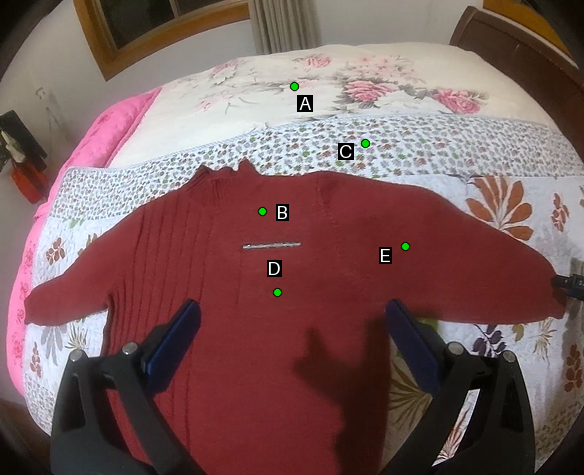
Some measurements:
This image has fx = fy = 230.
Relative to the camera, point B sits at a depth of 32 centimeters.
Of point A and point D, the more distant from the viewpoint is point A.
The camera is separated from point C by 33 centimeters.
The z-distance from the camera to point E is 25 centimeters.
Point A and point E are 54 centimeters apart.
